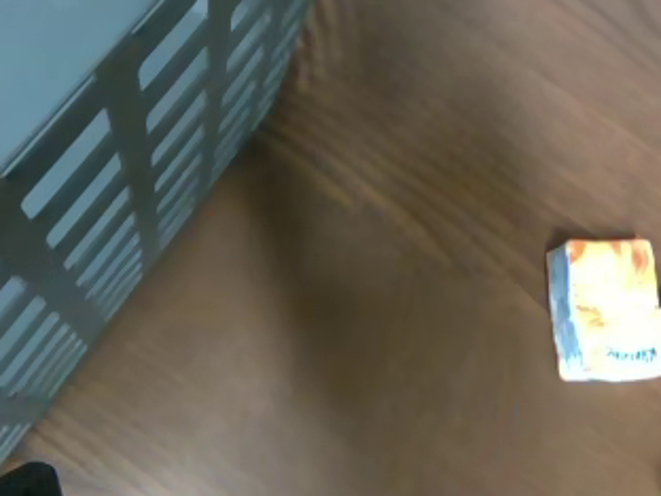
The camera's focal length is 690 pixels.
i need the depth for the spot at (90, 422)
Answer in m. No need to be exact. The depth is 0.33 m.
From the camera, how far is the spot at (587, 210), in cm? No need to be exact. Approximately 40 cm.
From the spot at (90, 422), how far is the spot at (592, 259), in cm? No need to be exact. roughly 27 cm
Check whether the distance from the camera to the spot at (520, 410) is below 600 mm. yes
